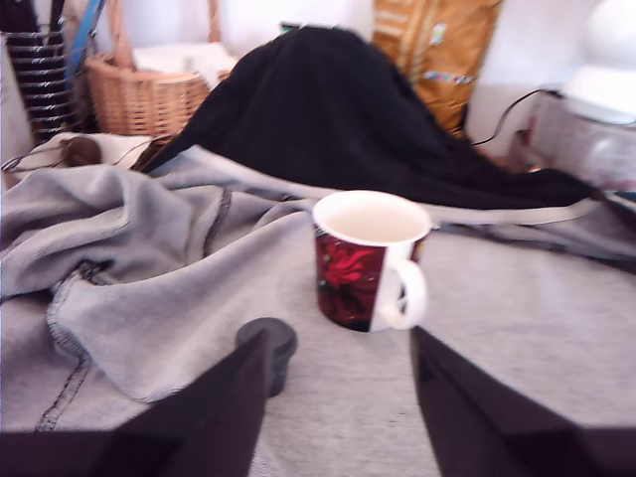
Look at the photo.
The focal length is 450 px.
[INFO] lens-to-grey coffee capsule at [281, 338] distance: 26.3 cm
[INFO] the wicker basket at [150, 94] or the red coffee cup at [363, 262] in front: The red coffee cup
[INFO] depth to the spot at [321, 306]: 34.5 cm
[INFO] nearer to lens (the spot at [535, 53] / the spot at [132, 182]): The spot at [132, 182]
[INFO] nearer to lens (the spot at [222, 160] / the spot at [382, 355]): The spot at [382, 355]
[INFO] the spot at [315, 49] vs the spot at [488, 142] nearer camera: The spot at [315, 49]
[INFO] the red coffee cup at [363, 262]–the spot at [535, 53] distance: 48.5 cm
